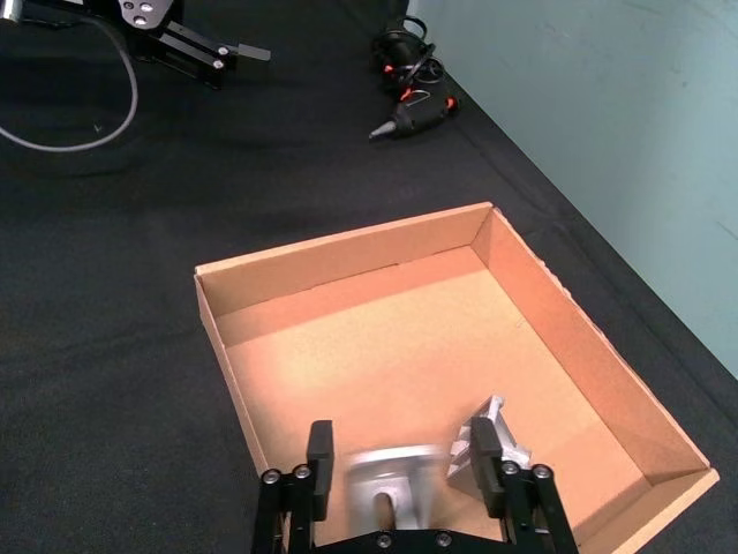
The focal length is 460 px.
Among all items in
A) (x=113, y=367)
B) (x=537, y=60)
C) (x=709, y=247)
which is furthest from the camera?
(x=537, y=60)

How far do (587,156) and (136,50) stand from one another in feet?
2.08

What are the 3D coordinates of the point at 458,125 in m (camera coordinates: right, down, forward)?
(0.089, -0.151, 0.449)

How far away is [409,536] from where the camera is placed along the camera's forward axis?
0.361 ft

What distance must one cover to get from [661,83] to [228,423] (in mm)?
645

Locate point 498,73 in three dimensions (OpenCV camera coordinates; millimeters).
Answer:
(233, -365, 806)

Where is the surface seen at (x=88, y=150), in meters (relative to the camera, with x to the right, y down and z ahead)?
(-0.194, -0.088, 0.312)

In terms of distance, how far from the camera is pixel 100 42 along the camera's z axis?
388 millimetres

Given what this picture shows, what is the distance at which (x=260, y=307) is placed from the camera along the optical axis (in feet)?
0.87

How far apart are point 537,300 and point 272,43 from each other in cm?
36.8

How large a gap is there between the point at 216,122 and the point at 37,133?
0.12m

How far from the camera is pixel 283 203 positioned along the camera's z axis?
1.070 feet

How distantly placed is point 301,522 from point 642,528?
16.4 centimetres

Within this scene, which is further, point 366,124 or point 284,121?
point 366,124

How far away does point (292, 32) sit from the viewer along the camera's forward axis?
0.48 meters

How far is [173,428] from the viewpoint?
216 mm

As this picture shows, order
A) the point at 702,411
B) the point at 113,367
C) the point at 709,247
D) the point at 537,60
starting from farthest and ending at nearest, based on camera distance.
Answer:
the point at 537,60 → the point at 709,247 → the point at 702,411 → the point at 113,367

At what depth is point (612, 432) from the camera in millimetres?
272

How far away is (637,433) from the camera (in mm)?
258

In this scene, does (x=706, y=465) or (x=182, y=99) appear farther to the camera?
(x=182, y=99)

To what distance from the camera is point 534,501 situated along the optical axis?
128mm

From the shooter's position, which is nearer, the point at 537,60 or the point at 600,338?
the point at 600,338

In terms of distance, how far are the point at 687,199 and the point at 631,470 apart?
0.46 meters
